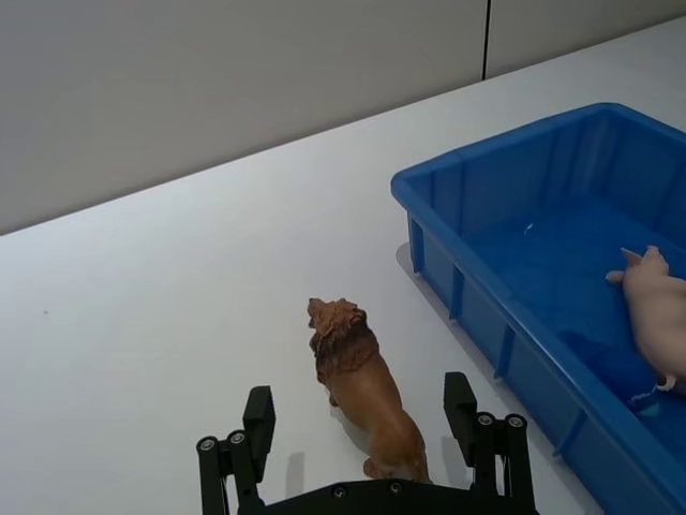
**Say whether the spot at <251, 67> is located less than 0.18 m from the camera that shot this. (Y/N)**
N.

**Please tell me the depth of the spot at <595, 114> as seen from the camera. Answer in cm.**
28.8 cm.

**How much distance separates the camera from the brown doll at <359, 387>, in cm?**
18.4 cm.

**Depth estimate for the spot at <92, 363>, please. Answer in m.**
0.278 m.

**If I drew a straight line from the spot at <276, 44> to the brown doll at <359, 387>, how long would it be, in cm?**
35.1 cm.

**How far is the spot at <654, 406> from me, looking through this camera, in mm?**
184 mm.

